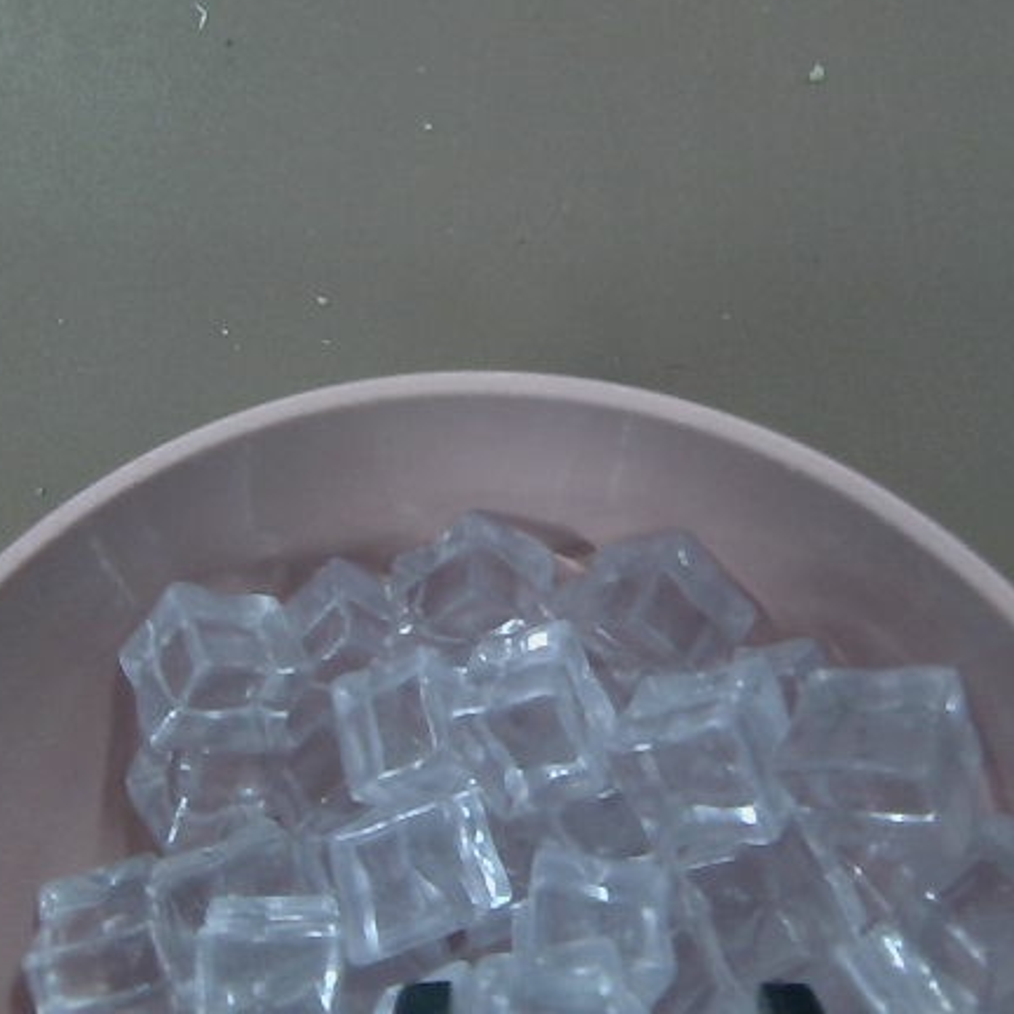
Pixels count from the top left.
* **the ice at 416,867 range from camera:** 176 millimetres
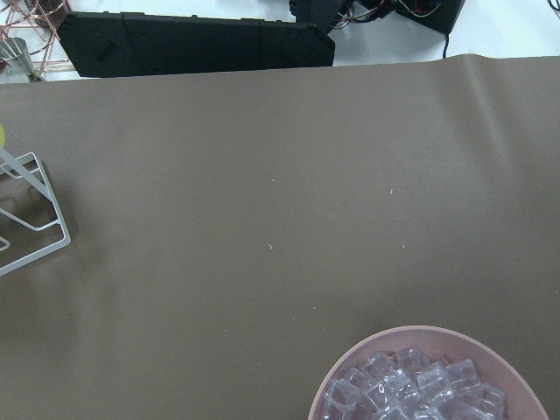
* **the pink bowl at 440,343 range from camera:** 363 millimetres
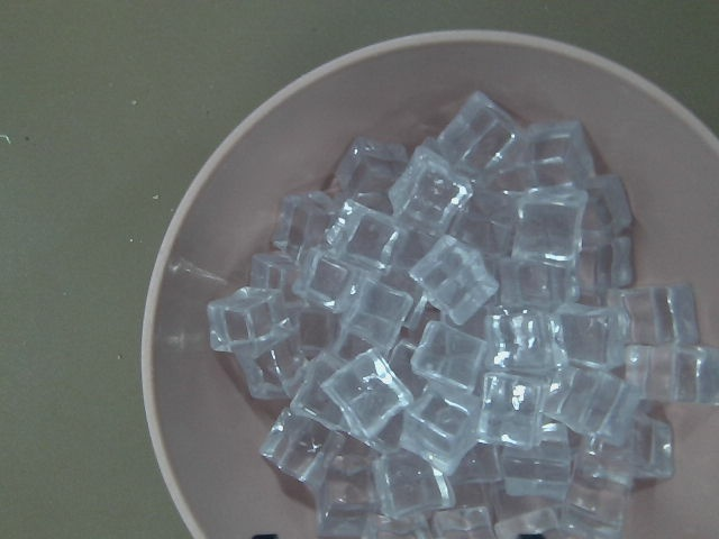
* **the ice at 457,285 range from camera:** 195 millimetres
